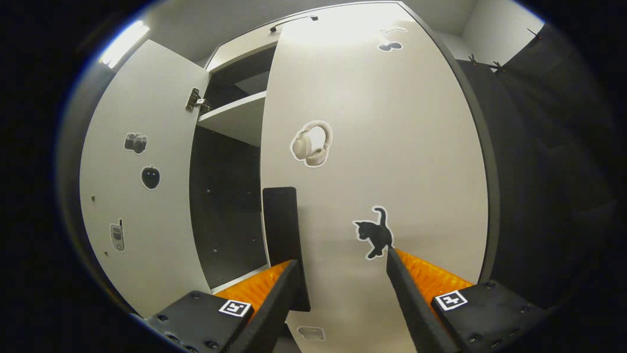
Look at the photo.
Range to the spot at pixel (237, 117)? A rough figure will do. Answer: 37 centimetres
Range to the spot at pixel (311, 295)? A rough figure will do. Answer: 19 centimetres
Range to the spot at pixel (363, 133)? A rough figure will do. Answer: 19 centimetres
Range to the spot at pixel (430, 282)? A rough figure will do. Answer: 8 centimetres
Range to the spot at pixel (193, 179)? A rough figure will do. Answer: 36 centimetres
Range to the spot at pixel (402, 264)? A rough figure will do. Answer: 11 centimetres
